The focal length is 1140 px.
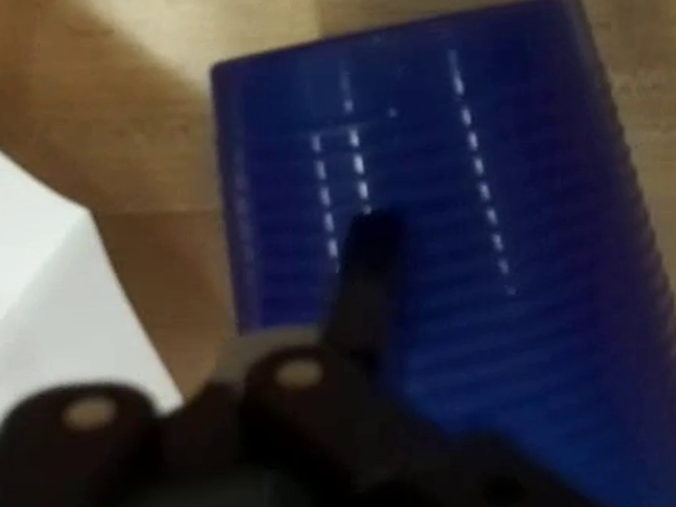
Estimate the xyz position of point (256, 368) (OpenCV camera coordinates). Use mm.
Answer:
(-8, 11, 119)

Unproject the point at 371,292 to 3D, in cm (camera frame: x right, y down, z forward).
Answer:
(0.4, 0.5, 13.7)

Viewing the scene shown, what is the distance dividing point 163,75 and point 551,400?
112mm

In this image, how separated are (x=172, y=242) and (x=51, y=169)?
0.03 m

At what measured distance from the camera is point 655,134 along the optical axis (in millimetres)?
216

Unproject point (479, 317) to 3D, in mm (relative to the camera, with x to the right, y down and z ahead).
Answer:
(21, 9, 166)

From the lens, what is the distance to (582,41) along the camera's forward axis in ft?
0.60

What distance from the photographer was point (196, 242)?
24.5 centimetres

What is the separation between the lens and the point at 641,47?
21.2 cm

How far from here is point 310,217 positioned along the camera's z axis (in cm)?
17.4

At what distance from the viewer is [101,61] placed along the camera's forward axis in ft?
0.78

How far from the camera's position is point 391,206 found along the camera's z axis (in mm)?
168

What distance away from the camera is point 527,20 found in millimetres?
173

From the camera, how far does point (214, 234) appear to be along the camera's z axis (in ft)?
0.80
